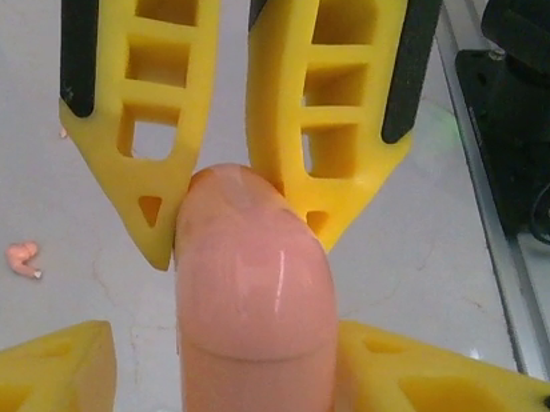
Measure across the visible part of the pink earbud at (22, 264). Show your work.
Physical size ≈ 2.4 cm
Opposite edges: (21, 243), (24, 277)
Size in pixels = √((24 - 21)² + (277 - 243)²) = 34 px
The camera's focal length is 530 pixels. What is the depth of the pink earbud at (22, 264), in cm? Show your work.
Depth = focal length × physical size / size in pixels = 530 × 2.4 / 34 = 37.4 cm
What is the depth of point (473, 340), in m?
0.311
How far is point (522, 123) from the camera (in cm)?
38.2
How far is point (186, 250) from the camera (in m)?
0.076
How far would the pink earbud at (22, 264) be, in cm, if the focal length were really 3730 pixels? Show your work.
Depth = focal length × physical size / size in pixels = 3730 × 2.4 / 34 = 263.3 cm
